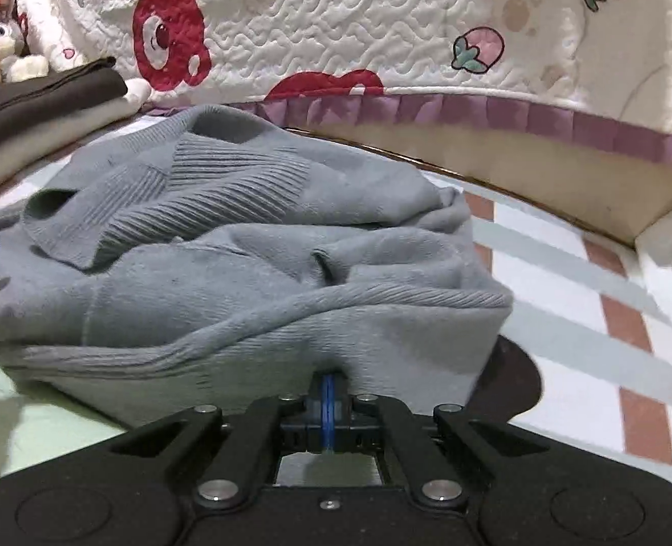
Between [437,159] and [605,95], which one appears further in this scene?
[437,159]

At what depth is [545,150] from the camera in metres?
0.440

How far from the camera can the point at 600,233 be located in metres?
0.465

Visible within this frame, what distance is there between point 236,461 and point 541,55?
20.72 inches

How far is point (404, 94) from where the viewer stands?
1.589 ft

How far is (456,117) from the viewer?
473 mm

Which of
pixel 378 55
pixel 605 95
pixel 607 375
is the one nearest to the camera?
pixel 607 375

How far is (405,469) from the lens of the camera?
61 mm

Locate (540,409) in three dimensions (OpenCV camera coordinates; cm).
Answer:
(14.8, 9.6, 22.9)

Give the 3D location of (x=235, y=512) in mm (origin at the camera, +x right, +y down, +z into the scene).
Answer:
(-16, 38, 49)

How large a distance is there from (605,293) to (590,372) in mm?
145

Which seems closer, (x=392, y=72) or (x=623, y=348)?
(x=623, y=348)

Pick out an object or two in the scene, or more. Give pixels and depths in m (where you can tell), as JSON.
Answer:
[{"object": "striped bed sheet", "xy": [562, 298], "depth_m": 0.333}, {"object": "grey knitted sweater", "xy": [243, 268]}]

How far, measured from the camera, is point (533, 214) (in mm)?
468

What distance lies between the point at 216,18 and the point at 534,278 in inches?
24.01

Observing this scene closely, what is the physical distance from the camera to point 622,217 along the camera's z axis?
434mm

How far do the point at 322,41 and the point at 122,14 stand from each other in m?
0.461

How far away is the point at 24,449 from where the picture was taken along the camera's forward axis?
14.8 centimetres
